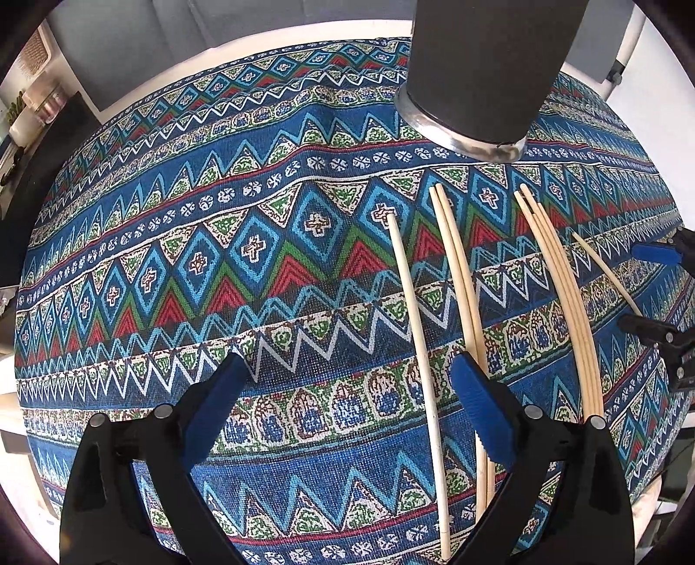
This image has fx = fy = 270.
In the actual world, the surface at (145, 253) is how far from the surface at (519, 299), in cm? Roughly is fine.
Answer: Around 23 centimetres
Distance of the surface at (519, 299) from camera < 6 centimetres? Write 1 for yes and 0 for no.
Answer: 0
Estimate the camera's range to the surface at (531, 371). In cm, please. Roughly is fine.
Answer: Around 11 centimetres
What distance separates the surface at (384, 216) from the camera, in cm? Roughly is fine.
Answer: Around 14 centimetres
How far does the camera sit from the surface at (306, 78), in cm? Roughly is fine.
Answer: Around 18 centimetres
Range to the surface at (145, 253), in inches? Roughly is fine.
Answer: Around 5 inches
